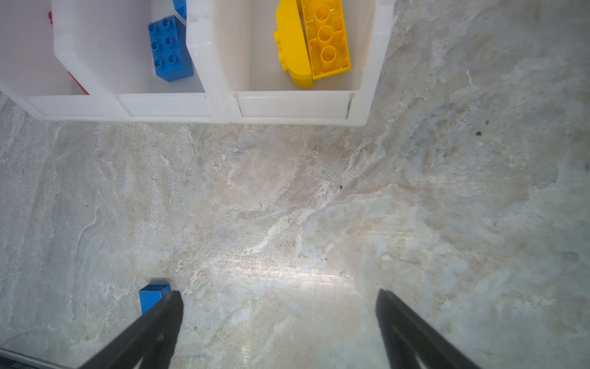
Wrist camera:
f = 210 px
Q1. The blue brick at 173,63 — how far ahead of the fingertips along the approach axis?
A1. 6.8 in

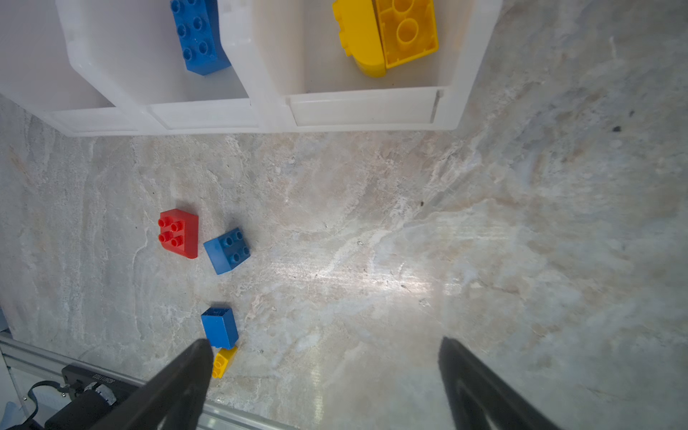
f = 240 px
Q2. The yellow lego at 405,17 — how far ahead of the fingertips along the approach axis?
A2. 4.9 in

